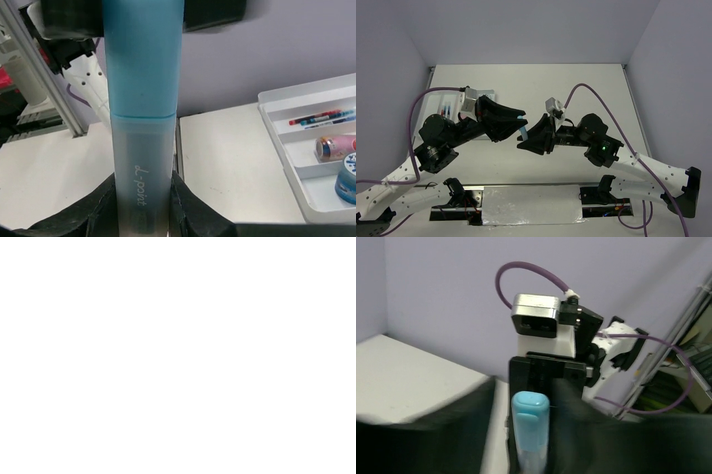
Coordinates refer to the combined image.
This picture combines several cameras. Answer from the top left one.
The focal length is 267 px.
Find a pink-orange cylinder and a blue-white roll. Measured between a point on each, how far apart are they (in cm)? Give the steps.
Pink-orange cylinder: at (339, 147), depth ≈ 49.3 cm
Blue-white roll: at (352, 178), depth ≈ 42.1 cm
Gap across the image ≈ 5.6 cm
Depth gap = 49.3 − 42.1 = 7.2 cm
Distance = √(gap across the image² + depth gap²) = √(5.6² + 7.2²) = 9.1 cm
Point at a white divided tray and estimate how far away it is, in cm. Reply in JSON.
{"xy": [271, 126], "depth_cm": 60.3}
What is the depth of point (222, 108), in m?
0.785
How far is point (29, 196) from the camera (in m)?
0.680
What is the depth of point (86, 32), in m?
0.076
